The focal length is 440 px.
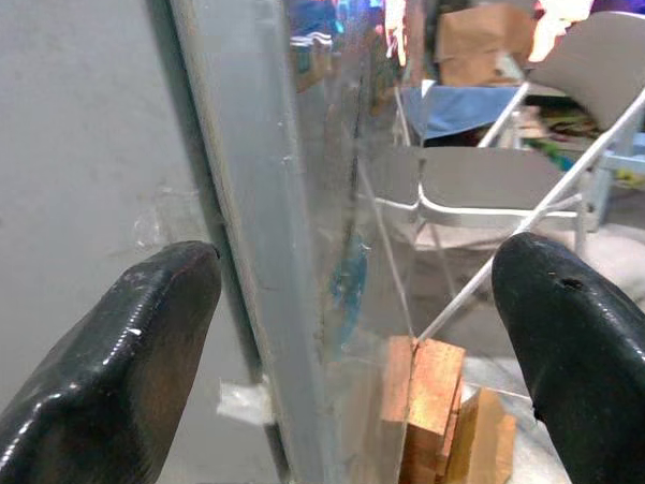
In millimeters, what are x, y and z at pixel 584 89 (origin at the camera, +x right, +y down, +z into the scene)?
(563, -328, 923)

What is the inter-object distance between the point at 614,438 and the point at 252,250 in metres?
0.16

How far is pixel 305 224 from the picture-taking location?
210 millimetres

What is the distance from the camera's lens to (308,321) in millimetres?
232

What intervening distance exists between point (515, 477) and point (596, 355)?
97.1cm

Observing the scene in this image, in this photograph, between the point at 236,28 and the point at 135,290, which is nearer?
the point at 135,290

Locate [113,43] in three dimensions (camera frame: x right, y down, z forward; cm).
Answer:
(-7.2, -6.8, 14.9)

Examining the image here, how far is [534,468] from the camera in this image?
34.06 inches

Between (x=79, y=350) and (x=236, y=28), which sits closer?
(x=79, y=350)

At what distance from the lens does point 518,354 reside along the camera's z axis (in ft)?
0.30

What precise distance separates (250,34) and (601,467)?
0.16 meters

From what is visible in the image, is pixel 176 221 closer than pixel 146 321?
No

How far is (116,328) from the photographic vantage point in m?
0.06

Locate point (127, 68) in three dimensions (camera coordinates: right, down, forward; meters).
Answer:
(-0.070, -0.062, 0.155)

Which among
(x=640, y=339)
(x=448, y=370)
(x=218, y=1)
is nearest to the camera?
(x=640, y=339)

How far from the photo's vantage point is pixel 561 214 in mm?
907

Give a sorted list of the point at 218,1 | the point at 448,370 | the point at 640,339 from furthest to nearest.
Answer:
the point at 448,370
the point at 218,1
the point at 640,339

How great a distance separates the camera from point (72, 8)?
0.456 feet

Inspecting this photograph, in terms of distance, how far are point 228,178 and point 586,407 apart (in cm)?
14.6

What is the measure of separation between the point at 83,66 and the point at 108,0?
0.03m

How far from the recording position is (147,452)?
6.8 cm

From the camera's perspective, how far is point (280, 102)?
0.18 metres
